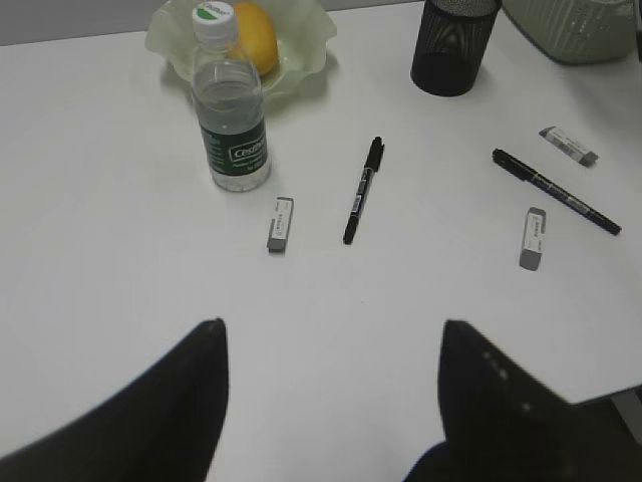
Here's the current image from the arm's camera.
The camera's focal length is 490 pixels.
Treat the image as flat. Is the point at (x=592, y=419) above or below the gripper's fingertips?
Below.
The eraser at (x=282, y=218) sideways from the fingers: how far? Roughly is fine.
Left: 4 centimetres.
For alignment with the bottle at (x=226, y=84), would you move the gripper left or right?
Left.
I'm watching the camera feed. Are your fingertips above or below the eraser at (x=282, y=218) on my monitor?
Below.
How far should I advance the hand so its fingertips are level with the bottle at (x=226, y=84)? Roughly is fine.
30 centimetres.
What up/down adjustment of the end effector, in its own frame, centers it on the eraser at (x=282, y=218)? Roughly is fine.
Down: 9 centimetres.
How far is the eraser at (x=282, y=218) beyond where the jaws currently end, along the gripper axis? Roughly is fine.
32 centimetres.
